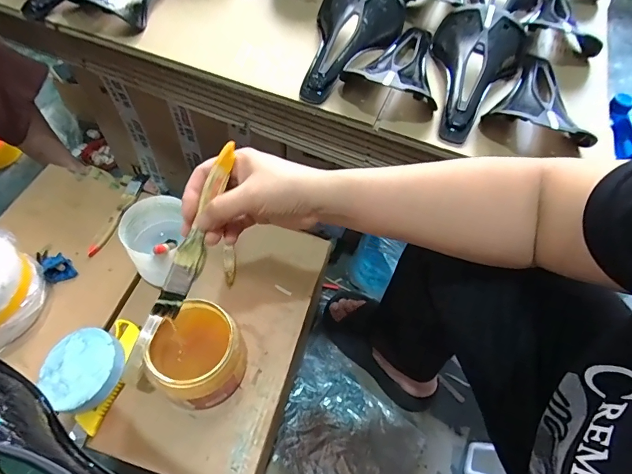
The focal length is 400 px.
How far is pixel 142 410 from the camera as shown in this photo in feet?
1.578

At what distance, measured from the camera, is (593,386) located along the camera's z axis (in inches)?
10.93

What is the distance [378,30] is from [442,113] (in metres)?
0.171

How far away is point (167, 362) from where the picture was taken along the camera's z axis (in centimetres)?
46.0

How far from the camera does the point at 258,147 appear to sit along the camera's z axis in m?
0.742

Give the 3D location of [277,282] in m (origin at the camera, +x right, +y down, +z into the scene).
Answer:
(-0.057, 0.068, 0.591)

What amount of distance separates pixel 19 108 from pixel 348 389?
0.754 m

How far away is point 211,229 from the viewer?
1.147 ft

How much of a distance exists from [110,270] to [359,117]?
412mm

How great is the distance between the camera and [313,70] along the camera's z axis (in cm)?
53.0

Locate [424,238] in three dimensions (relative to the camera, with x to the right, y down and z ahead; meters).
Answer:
(0.097, 0.001, 0.360)

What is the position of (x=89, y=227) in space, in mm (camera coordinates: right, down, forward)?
(-341, -14, 602)

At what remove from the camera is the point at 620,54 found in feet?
4.605

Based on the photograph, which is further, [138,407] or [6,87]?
[6,87]

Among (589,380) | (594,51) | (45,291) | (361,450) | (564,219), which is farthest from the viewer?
(361,450)

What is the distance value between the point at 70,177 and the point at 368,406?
0.649 meters

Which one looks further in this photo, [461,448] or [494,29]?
[461,448]

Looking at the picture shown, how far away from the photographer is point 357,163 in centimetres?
59.2

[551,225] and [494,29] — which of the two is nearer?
[551,225]

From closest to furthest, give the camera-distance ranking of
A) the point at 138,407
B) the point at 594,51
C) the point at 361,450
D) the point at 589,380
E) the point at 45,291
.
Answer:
the point at 589,380 < the point at 138,407 < the point at 45,291 < the point at 594,51 < the point at 361,450

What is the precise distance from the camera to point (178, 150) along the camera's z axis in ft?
2.744

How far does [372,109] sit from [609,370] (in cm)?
41.4

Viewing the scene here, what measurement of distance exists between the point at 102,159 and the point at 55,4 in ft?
1.492
